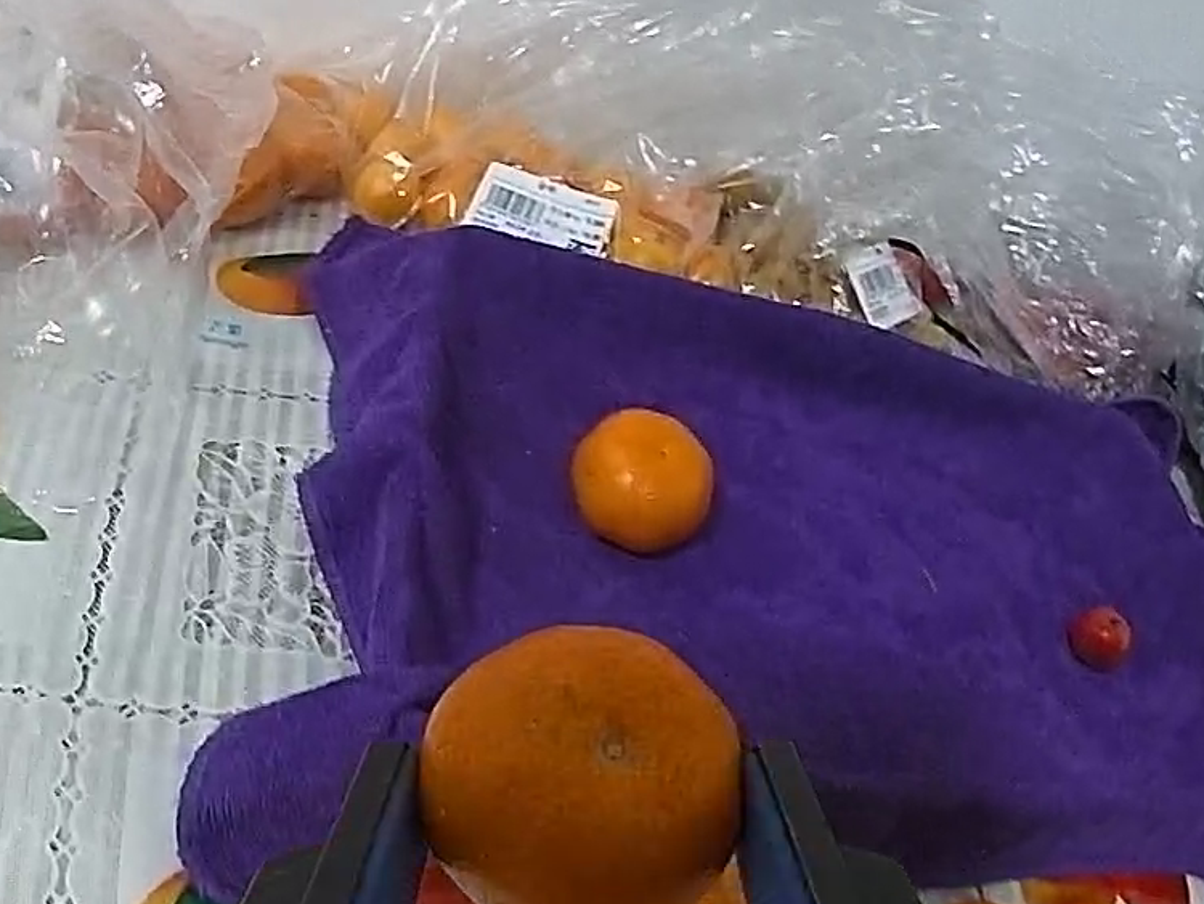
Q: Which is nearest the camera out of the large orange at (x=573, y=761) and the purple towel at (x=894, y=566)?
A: large orange
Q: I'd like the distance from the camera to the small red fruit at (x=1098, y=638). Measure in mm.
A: 329
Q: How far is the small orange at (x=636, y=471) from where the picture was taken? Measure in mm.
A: 284
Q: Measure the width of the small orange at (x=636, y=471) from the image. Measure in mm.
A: 43
